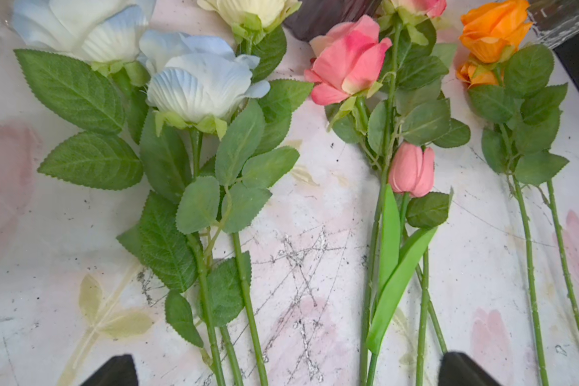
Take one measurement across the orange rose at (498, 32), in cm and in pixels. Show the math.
True span ≈ 4.7 cm
Edge pixels: (486, 4), (506, 48)
Apparent span = sqrt((506 - 486)^2 + (48 - 4)^2) = 48 px
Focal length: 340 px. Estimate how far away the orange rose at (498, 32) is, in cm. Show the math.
Distance = focal length * true span / apparent span = 340 * 4.7 / 48 = 33.3 cm
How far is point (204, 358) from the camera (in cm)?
21.3
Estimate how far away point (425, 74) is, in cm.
30.1
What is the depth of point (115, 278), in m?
0.214
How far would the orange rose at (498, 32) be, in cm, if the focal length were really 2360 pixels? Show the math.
Distance = focal length * true span / apparent span = 2360 * 4.7 / 48 = 231.1 cm
